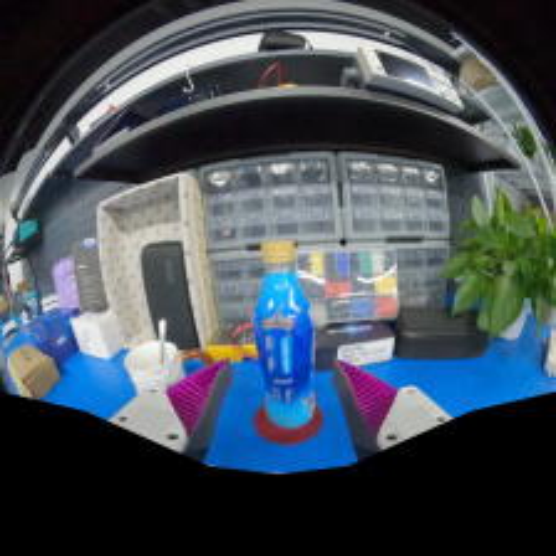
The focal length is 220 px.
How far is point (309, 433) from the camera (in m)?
0.209
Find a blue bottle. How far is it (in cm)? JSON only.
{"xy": [281, 326], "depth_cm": 18.1}
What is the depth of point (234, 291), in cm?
45.6
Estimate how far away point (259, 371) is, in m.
0.351
